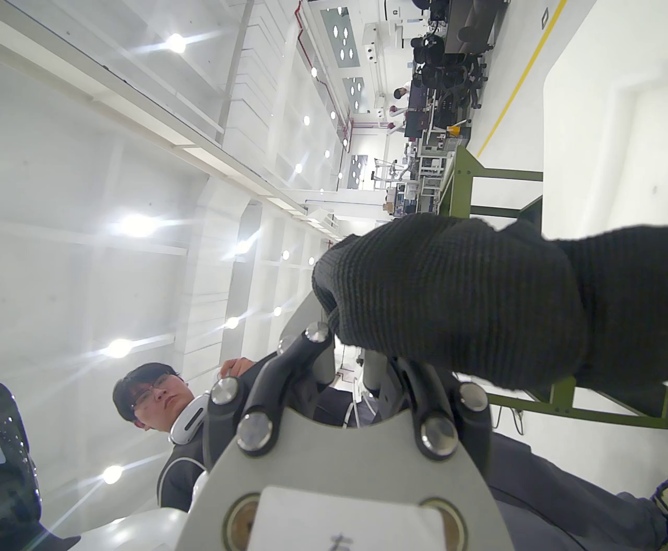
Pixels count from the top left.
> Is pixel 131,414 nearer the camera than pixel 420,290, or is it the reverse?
pixel 420,290
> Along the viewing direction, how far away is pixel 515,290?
7.8 centimetres
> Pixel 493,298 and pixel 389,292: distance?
3.2 centimetres
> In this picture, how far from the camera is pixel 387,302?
8.7 centimetres
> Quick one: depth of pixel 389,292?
8.7 centimetres
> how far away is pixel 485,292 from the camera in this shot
8.0 centimetres
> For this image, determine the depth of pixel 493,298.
7.9 centimetres
